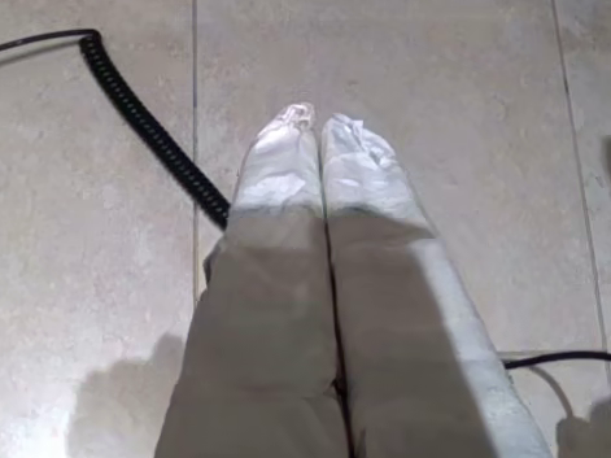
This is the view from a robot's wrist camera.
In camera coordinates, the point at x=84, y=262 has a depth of 27.3 inches.
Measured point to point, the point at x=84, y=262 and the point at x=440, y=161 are 12.3 inches apart.
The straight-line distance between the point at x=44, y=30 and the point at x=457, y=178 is 15.2 inches.
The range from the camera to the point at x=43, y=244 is 27.3 inches.
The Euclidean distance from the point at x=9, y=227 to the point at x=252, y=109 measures 9.0 inches.
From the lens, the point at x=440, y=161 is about 29.2 inches away.
